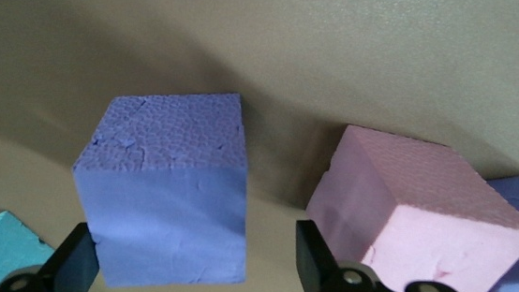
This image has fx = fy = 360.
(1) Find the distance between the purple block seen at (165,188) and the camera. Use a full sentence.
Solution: From where the picture was taken, the purple block seen at (165,188) is about 12.6 centimetres away.
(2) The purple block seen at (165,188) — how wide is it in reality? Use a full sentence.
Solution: A gripper closing on the purple block seen at (165,188) needs an opening of about 5.9 centimetres.
